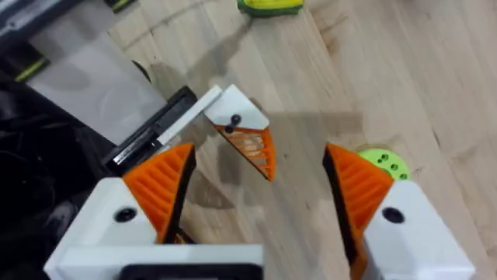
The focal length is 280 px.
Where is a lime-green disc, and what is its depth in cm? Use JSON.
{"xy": [380, 156], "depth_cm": 38.8}
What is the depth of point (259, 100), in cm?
41.6
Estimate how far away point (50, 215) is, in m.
1.192
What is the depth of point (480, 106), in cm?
39.2
